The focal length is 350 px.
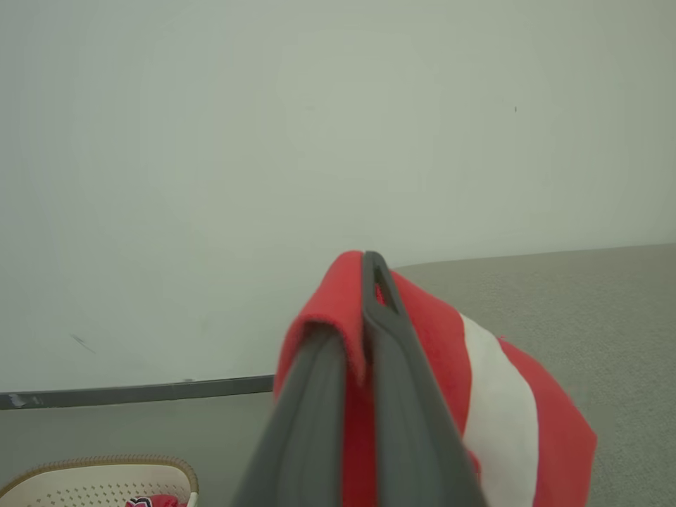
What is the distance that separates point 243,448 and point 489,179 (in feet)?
2.188

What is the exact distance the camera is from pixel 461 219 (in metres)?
0.619

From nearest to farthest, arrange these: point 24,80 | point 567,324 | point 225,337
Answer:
point 567,324 < point 24,80 < point 225,337

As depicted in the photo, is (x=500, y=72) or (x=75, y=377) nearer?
(x=500, y=72)

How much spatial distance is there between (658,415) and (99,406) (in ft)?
3.131

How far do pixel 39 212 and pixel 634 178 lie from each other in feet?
3.383

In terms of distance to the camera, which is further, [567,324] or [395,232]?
[395,232]

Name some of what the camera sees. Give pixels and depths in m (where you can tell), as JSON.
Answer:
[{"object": "clothing", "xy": [498, 416]}, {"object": "seat", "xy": [667, 339], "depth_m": 0.356}]

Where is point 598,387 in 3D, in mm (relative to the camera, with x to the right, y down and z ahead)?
(233, 120, 304)

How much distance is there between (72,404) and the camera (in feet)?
2.505

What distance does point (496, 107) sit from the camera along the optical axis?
1.753 ft

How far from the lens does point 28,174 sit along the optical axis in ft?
1.817

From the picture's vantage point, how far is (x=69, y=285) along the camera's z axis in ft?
2.113

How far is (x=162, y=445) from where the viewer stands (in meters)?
0.677

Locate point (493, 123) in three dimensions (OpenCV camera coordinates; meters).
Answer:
(0.247, -0.206, 0.545)

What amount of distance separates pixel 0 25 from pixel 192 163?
12.22 inches

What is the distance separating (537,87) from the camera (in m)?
0.523

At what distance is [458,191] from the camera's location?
59.5 centimetres
